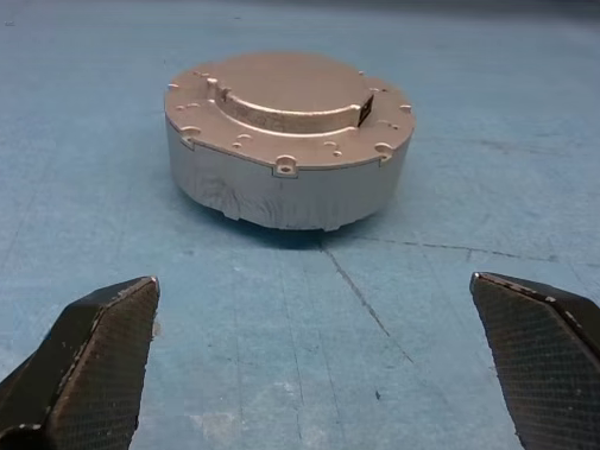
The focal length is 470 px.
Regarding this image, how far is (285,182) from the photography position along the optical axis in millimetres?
200

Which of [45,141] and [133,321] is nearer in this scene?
[133,321]

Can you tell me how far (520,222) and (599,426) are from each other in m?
0.209

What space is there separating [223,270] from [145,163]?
0.095 metres

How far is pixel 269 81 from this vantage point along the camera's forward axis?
0.755 feet

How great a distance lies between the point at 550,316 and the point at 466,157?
0.801 ft

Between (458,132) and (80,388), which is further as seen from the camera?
(458,132)

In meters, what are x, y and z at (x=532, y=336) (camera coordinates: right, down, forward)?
(0.040, 0.020, 0.082)

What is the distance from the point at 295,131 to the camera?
21.1cm

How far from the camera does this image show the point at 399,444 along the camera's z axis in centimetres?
15.8

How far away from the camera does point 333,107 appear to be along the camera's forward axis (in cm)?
21.5

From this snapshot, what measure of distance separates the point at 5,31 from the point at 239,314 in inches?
14.24

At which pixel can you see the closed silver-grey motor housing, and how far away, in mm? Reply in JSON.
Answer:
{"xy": [289, 144], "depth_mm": 207}

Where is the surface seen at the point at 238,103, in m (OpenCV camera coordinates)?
(-0.028, -0.054, 0.214)

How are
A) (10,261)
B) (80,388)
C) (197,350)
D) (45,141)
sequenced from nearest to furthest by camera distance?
(80,388) → (197,350) → (10,261) → (45,141)

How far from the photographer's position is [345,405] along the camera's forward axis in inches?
6.59

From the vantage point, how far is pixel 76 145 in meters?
0.273

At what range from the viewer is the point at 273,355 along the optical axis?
0.593 ft
